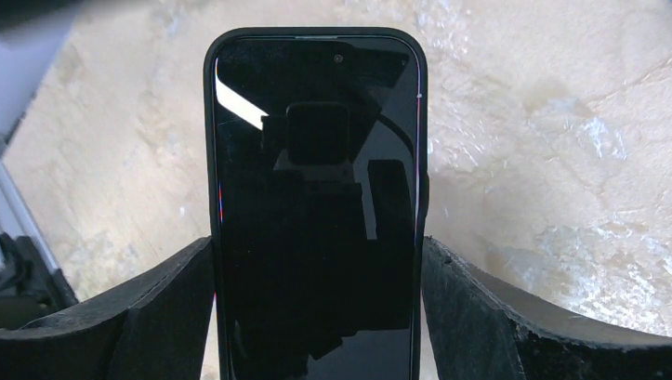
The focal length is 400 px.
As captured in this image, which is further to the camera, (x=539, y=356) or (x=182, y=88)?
(x=182, y=88)

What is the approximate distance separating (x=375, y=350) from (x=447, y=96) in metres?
0.156

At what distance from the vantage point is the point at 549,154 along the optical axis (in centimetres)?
21.2

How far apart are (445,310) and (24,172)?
51.3 cm

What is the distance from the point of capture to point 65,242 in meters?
0.386

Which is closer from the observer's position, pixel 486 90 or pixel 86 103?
pixel 486 90

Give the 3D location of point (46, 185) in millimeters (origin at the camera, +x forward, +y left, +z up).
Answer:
(417, 309, 5)

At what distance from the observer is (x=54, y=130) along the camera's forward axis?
0.426 m

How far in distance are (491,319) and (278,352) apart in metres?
0.088

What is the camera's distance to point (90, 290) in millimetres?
357

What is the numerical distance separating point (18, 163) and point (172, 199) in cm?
26.5

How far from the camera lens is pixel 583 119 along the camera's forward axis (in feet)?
0.683

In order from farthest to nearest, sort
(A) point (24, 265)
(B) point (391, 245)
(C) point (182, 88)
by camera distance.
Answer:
(A) point (24, 265), (C) point (182, 88), (B) point (391, 245)

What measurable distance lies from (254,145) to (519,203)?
14.9cm

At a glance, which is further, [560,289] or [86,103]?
[86,103]

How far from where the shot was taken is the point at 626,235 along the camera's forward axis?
192mm

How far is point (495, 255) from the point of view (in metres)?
0.215

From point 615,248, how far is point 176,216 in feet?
0.963

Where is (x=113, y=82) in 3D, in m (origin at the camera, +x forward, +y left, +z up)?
(0.392, 0.220, 0.107)

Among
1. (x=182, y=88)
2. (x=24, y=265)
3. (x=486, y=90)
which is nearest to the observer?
(x=486, y=90)

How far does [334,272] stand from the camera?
0.469ft

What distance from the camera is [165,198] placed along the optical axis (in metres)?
0.332

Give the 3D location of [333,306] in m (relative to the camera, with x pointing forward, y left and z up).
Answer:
(0.144, 0.001, -0.042)
